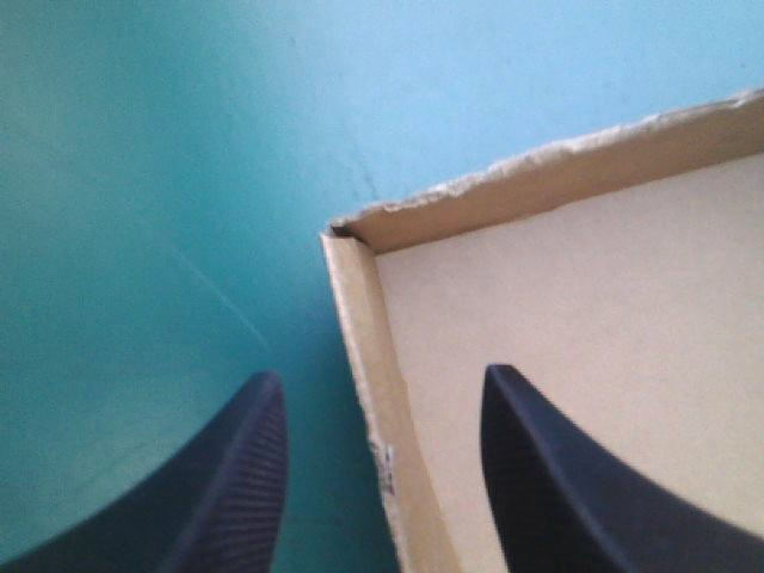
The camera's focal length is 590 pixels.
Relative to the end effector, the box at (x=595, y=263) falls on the right.
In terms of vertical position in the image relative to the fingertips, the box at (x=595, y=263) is further up.
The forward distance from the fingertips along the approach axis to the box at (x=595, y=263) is 14 centimetres.
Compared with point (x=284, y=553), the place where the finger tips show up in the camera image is higher.
